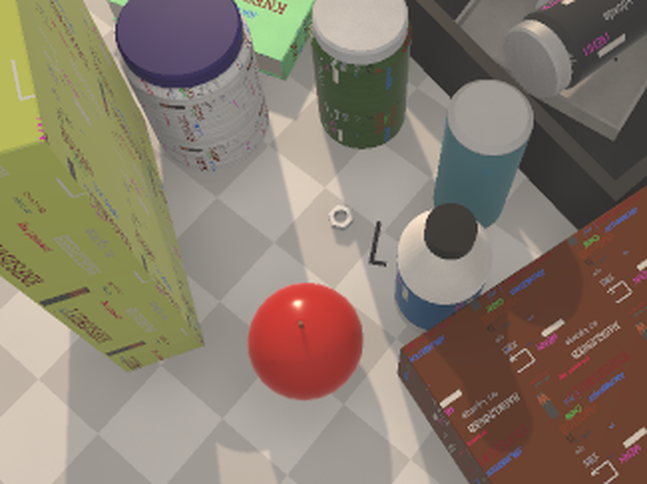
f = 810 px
**What's the camera's distance to the box at x=6, y=84?**
Roughly 30.3cm.

**Distance of the jar at x=592, y=22 from the lens?**
Estimated at 54.8cm.

**Quick sanity check: pixel x=512, y=114 more than 89cm out from the camera? Write 1 for yes and 0 for no.**
0

**Depth to pixel x=486, y=439, please.**
Roughly 46.7cm.

**What's the camera depth reading for pixel x=636, y=309?**
Close to 48.8cm.

**I need to know which is nearer the camera, pixel x=46, y=329 or pixel x=100, y=339.**
pixel x=100, y=339

**Pixel x=204, y=289: less than 30cm from camera? Write 1 for yes and 0 for no.**
0

